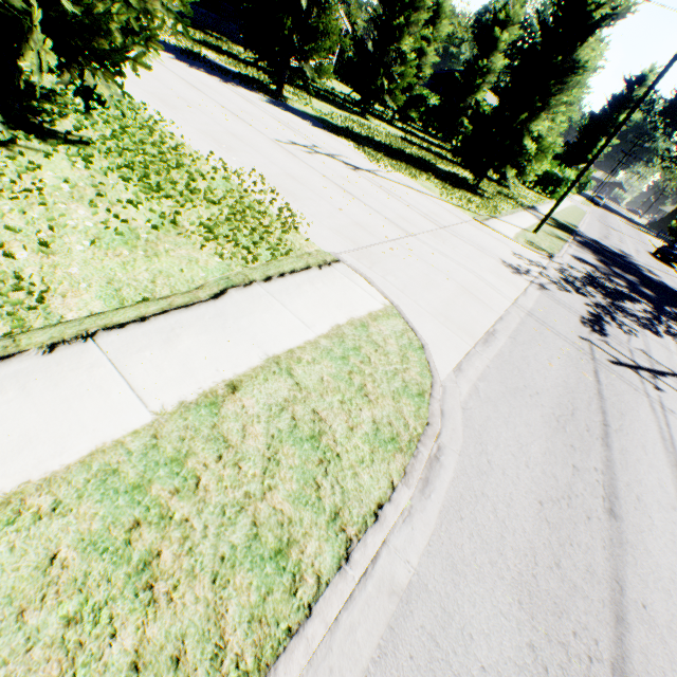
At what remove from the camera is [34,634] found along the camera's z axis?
184 centimetres

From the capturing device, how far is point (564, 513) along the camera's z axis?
13.4 feet

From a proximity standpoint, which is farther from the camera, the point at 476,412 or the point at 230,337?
the point at 476,412

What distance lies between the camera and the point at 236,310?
4340 millimetres

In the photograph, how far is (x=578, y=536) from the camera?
390 centimetres

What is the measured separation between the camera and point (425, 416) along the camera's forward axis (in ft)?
13.9

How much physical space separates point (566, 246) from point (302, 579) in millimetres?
20051

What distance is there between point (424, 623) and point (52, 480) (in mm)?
2982

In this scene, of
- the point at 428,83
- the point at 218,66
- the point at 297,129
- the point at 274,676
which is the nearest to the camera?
the point at 274,676

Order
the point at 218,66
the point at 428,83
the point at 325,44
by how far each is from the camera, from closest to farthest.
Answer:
the point at 325,44, the point at 218,66, the point at 428,83

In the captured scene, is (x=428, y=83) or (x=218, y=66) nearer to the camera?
(x=218, y=66)

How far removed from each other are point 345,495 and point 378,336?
2.55 metres

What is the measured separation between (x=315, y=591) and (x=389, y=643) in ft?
2.26

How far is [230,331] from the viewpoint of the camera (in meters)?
4.03

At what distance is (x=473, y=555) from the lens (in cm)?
326

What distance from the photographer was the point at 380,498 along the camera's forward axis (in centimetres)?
320

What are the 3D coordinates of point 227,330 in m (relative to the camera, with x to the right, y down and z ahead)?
(-1.32, -0.09, 4.03)

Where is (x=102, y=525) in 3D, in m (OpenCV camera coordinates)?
(-1.59, 1.26, 2.28)

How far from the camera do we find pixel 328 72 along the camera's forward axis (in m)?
16.5

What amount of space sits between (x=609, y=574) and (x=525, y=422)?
193 centimetres

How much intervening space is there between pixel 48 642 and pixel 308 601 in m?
1.49

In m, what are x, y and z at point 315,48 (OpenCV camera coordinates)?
(-1.02, -13.06, 15.23)

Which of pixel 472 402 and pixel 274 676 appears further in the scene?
pixel 472 402
